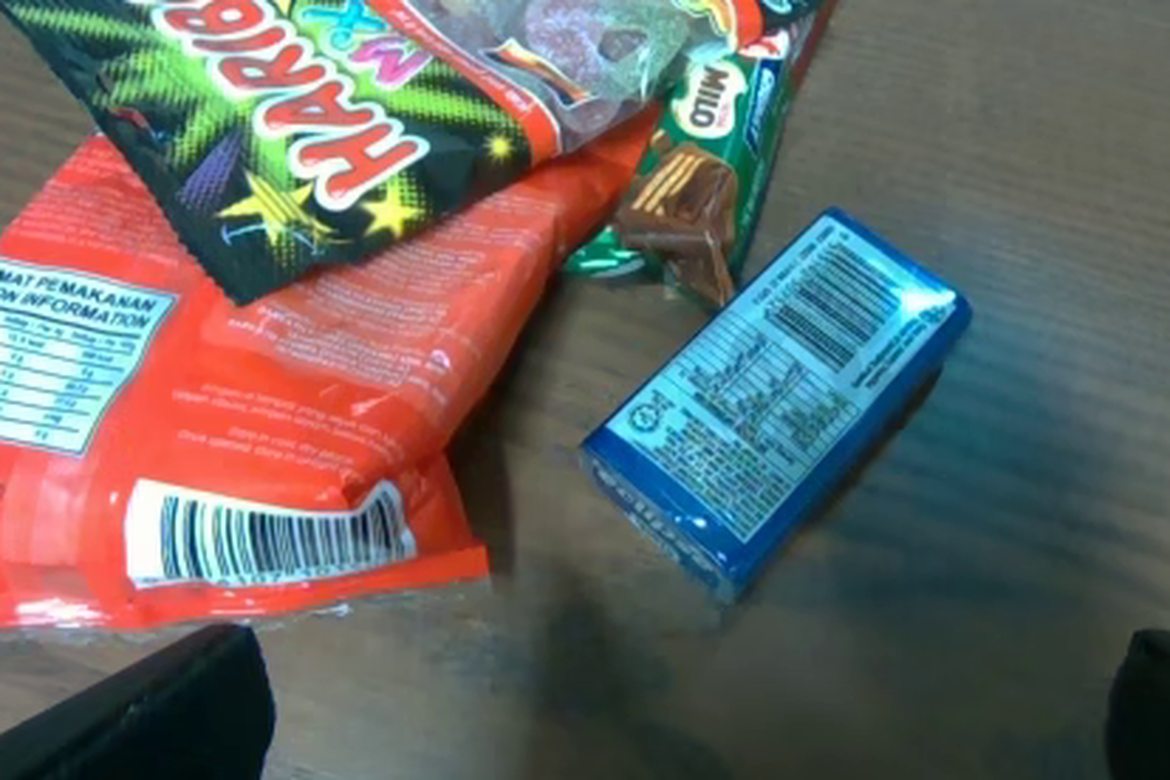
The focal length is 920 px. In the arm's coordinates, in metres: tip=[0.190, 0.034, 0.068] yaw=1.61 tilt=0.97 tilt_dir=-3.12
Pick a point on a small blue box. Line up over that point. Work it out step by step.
Small blue box: at (736, 439)
Spot straight below the gripper: (661, 755)
Gap right in the image ≈ 0.012 m
Gap up in the image ≈ 0.052 m
Image right, in the arm's axes = (cos(yaw), sin(yaw)) = (cos(1.61), sin(1.61)) = (-0.039, 0.999)
Image up, in the arm's axes = (-sin(yaw), cos(yaw)) = (-0.999, -0.039)
Move = gap right × image right + gap up × image up = 0.012 × (-0.039, 0.999) + 0.052 × (-0.999, -0.039) = (-0.052, 0.010) m
New position = tip + move = (0.190, 0.034) + (-0.052, 0.010) = (0.138, 0.044) m
Distance to move = √((-0.052)² + 0.010²) = 0.053 m
Lined up already (within 0.02 m)? 0.053 ≥ 0.02, so no
